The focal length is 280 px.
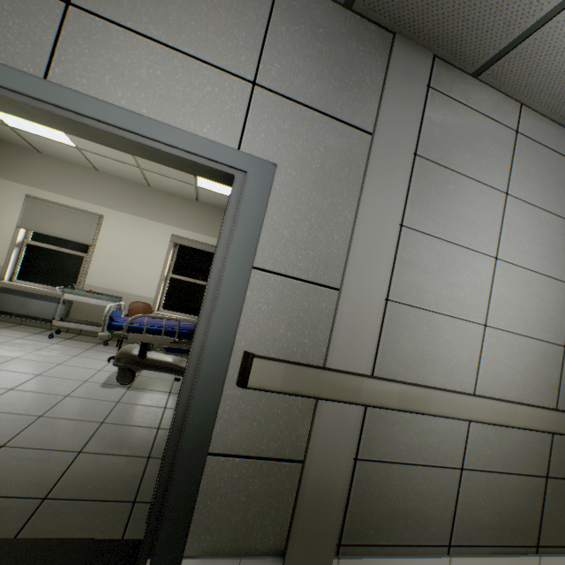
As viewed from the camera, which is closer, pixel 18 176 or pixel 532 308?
pixel 532 308

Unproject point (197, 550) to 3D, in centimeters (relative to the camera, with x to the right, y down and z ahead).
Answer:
(-43, 137, 144)

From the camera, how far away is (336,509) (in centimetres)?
162

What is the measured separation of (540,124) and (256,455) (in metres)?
3.09

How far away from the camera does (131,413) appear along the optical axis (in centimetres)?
295

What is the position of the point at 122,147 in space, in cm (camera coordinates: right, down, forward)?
(-86, -72, 151)

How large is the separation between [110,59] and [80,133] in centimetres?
39

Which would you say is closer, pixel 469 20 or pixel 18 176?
pixel 469 20

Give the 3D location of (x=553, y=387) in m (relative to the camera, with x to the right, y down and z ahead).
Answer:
(2.05, 0.80, 2.14)

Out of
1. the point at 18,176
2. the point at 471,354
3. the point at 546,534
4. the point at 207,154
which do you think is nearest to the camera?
the point at 207,154

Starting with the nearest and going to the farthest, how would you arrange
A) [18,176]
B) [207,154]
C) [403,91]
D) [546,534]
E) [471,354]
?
[207,154] → [403,91] → [471,354] → [546,534] → [18,176]

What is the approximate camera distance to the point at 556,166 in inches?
86.8

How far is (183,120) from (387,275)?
4.74 ft

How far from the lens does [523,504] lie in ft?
6.66

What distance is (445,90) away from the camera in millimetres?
1931

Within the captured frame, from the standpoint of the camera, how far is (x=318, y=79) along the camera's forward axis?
1.69m

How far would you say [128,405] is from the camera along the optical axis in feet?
10.2

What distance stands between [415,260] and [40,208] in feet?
22.2

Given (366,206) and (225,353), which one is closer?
(225,353)

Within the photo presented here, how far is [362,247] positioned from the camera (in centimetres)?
170

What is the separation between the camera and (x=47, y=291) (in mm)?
5422

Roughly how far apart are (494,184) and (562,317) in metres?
1.18

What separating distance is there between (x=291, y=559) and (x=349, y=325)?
131 centimetres
